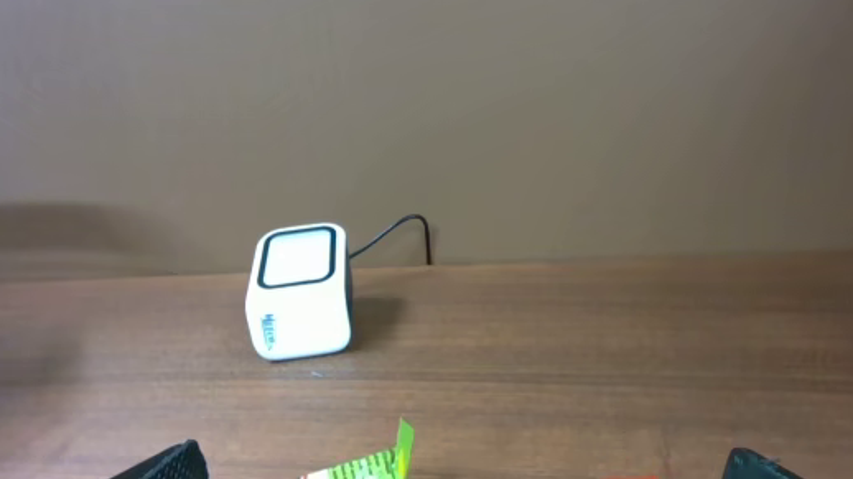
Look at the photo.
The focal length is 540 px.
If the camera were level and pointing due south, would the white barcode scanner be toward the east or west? east
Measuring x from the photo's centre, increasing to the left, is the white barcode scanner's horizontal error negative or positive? positive
